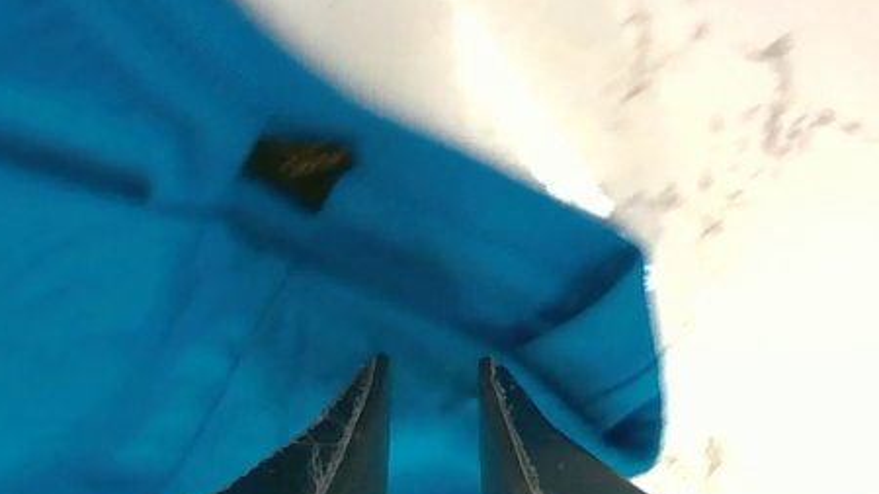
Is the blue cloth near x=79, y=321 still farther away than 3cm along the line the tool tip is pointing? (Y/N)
N

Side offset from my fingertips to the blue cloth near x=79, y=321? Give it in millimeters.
left 71mm

